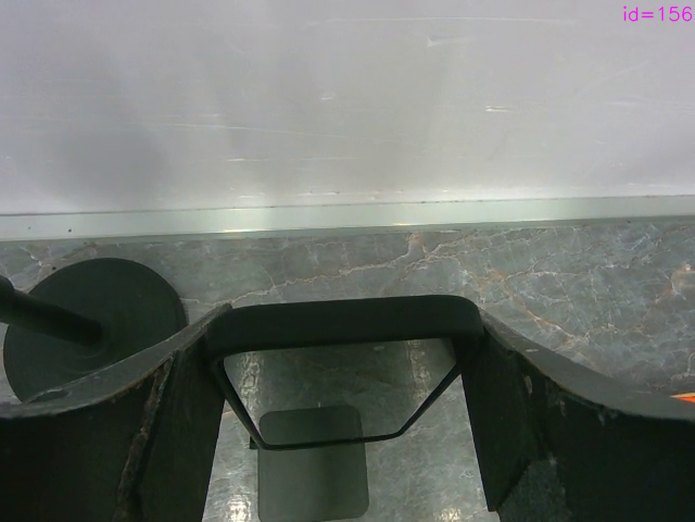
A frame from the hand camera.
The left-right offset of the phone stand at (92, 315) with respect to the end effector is 17.2 centimetres left.
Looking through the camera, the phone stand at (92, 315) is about 28.2 centimetres away.
